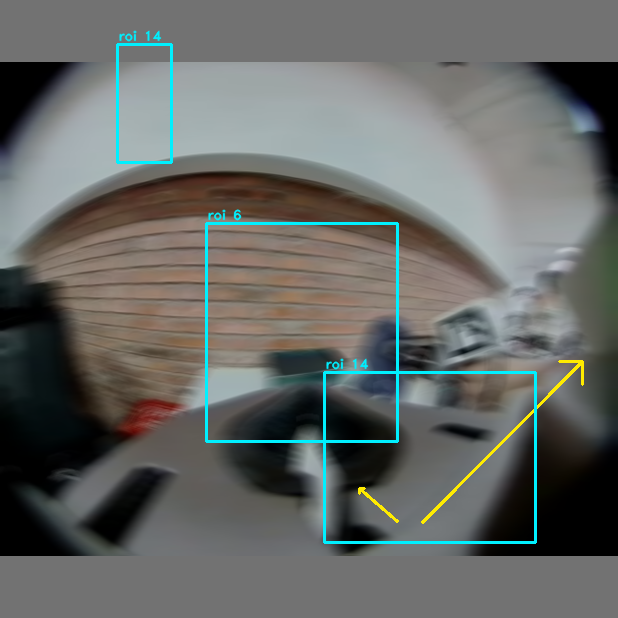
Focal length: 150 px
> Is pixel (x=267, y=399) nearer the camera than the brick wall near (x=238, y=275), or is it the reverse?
pixel (x=267, y=399)
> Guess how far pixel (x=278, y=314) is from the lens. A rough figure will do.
around 52 cm
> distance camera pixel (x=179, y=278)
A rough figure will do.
around 41 cm
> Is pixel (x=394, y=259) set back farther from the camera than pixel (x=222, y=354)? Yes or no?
yes
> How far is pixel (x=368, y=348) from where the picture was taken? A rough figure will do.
around 29 cm
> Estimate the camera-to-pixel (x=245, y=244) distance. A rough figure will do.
around 45 cm
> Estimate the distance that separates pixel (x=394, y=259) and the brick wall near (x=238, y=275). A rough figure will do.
around 65 cm
